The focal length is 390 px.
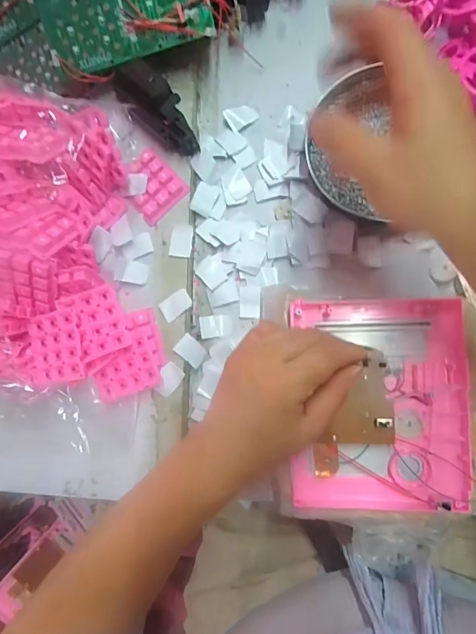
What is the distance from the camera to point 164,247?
37.2 cm

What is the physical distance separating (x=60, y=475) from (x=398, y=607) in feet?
0.987

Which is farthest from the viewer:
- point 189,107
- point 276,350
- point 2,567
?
point 2,567

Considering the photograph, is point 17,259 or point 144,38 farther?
point 144,38

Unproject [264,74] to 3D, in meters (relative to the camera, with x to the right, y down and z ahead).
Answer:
(0.026, -0.230, 0.393)

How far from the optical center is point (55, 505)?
65.9 cm

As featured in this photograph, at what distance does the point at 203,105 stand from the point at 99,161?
0.121 meters

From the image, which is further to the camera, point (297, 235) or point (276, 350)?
point (297, 235)

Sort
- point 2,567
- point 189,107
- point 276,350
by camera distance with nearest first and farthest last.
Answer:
1. point 276,350
2. point 189,107
3. point 2,567

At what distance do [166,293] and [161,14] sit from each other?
0.233 m

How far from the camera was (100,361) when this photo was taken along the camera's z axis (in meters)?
0.339

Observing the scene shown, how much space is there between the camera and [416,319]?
0.307 m

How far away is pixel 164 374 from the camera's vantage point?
348mm

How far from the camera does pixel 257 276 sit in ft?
1.195

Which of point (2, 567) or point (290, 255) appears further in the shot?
point (2, 567)

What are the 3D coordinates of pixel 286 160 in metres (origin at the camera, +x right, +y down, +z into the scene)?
(0.045, -0.144, 0.375)

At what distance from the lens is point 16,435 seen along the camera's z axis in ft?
1.210

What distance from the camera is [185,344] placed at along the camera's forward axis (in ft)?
1.153

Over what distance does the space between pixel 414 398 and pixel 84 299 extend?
0.288 metres

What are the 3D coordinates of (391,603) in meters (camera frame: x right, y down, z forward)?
(0.106, 0.198, 0.251)

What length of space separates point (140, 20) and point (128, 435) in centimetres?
35.9

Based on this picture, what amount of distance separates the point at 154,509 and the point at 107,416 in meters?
0.112

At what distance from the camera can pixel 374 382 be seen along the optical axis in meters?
0.302
